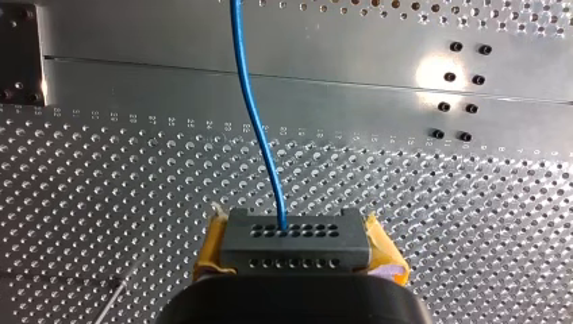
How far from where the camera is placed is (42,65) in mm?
413

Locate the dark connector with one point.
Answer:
[295, 254]

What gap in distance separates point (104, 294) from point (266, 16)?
380mm

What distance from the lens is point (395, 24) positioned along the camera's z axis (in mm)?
407

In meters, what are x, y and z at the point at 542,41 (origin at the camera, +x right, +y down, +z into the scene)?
(0.258, -0.134, 0.413)

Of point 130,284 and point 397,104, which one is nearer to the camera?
point 397,104

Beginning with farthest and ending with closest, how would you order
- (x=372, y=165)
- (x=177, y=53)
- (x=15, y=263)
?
(x=15, y=263) > (x=372, y=165) > (x=177, y=53)

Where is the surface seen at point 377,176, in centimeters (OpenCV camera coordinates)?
(10.0, 0.3, 45.6)

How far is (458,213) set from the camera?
18.56 inches

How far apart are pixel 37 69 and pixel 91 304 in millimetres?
282

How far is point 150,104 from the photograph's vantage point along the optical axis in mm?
428

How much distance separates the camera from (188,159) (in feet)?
1.47

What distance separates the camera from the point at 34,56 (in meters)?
0.41

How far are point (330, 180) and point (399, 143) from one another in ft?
0.28

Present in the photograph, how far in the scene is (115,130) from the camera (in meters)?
0.44

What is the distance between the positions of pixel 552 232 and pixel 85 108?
1.782 feet

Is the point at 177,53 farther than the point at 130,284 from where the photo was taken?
No

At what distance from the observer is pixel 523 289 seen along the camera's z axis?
0.51 metres
